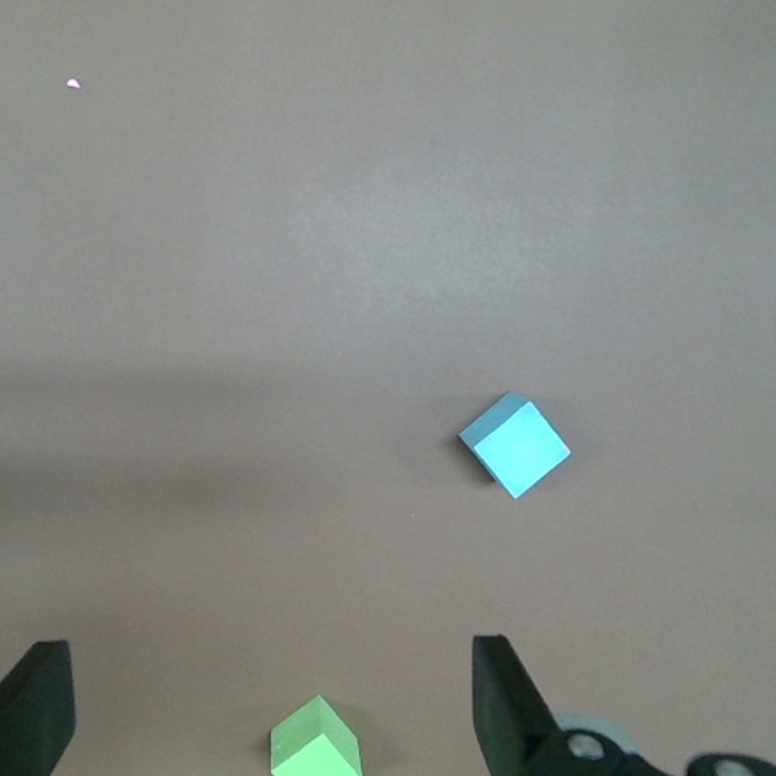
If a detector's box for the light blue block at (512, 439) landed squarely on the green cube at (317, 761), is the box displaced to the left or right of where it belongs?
left
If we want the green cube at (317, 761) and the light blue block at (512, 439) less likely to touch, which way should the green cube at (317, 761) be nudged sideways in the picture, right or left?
left
